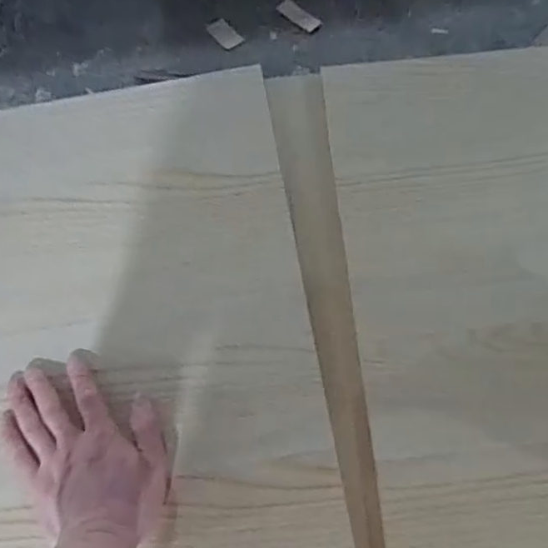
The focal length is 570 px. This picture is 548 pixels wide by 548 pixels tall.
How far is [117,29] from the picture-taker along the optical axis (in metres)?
1.553

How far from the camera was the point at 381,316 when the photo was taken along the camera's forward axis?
55.3 cm

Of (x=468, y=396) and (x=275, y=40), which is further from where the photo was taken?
(x=275, y=40)

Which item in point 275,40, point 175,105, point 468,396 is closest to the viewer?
point 468,396

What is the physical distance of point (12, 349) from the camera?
0.589m

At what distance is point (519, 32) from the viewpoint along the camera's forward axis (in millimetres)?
1559

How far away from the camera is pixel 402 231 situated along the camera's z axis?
58.1 centimetres

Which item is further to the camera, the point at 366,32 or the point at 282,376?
the point at 366,32

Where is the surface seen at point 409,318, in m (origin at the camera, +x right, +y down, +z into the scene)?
(0.132, 0.043, 0.553)

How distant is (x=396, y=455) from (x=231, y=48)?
132.7cm

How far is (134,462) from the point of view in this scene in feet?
1.595

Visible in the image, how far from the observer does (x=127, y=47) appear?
5.048ft

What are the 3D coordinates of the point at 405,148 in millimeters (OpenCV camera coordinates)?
(142, -136, 617)

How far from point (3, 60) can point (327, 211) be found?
1.307 metres

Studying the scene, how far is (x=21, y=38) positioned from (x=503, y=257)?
4.814ft

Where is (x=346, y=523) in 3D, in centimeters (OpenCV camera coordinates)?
(6.2, 21.5, 48.9)

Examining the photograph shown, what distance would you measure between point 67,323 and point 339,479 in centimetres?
32.4

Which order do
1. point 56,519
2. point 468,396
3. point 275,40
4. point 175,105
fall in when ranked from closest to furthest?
point 56,519
point 468,396
point 175,105
point 275,40

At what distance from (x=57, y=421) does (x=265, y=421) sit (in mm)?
184

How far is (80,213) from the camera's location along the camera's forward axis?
61.0cm

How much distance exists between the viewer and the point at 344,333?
54.6 cm

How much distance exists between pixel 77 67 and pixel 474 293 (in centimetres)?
131.3

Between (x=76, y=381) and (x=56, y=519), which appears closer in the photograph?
(x=56, y=519)
